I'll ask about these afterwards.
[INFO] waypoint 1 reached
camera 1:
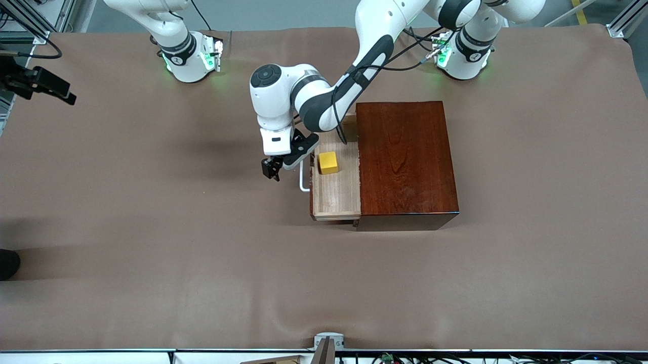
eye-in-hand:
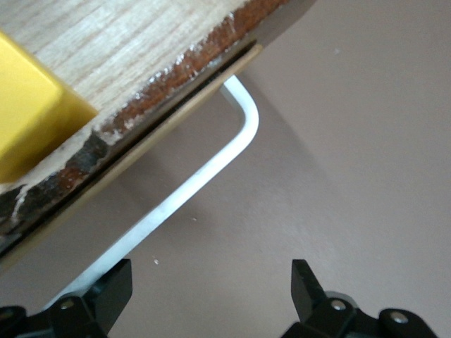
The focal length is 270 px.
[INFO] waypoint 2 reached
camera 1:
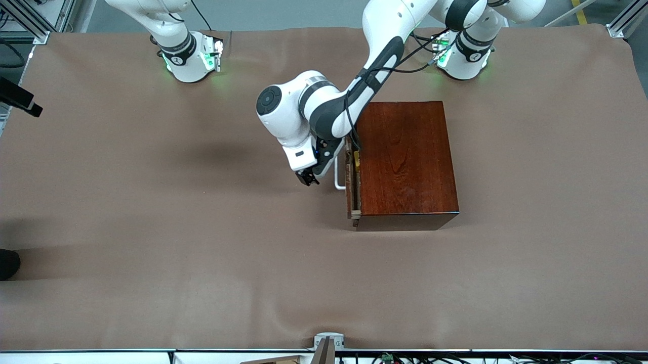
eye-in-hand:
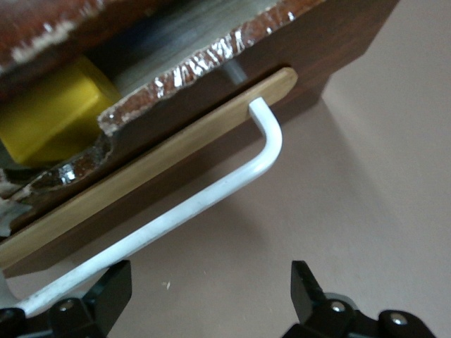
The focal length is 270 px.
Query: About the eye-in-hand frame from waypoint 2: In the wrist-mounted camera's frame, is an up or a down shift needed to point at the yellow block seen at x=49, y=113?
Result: up
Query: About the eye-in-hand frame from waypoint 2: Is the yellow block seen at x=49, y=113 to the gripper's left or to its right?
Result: left
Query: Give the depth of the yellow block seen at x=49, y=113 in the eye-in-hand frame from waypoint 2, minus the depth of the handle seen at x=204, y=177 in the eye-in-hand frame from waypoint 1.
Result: -29 mm
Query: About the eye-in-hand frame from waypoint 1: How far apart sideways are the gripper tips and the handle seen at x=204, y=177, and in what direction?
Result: left: 1 mm
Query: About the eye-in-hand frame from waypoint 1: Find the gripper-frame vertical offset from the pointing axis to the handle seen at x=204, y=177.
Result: up: 62 mm
